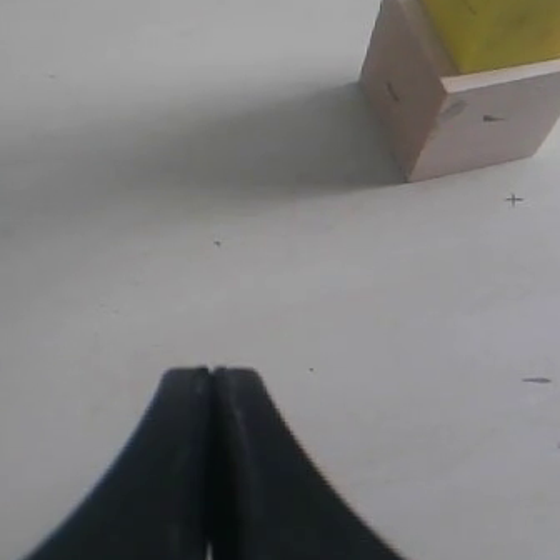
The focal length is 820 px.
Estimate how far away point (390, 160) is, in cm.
47.1
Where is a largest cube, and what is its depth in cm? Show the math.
Position in the image: (452, 122)
Endpoints: (363, 66), (548, 133)
Size in the image = √((548 - 363)² + (133 - 66)²) = 197 px
Actual size ≈ 10.8 cm
Distance from the camera = focal length · actual size / size in the image = 820 · 10.8 / 197 = 45.0 cm
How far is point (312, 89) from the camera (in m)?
0.498
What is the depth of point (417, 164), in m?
0.448
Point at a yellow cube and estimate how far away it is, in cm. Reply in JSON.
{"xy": [497, 15], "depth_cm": 37.1}
